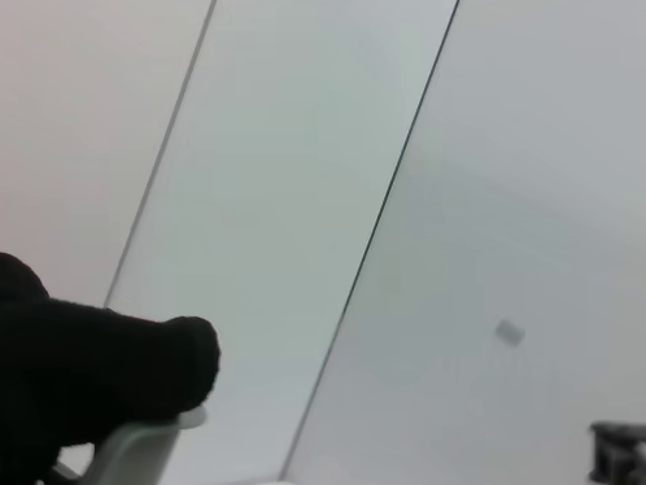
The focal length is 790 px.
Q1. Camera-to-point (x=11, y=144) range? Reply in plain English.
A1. That's 20.0 in.

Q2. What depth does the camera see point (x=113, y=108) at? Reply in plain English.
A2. It's 22.3 in away.

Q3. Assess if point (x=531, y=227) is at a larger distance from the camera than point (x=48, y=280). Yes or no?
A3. Yes

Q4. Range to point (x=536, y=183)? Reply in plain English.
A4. 34.8 in from the camera.

